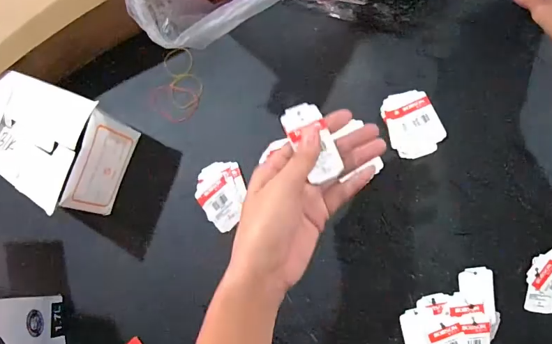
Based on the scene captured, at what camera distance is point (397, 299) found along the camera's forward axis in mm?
377

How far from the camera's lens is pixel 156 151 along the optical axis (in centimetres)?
48.0

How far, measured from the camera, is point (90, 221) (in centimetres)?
47.7

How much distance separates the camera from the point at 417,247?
380mm

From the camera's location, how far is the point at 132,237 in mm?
457

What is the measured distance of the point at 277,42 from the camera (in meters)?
0.461

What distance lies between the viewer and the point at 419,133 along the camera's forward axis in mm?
400

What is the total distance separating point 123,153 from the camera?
47.0 centimetres

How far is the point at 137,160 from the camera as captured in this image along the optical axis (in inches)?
18.89
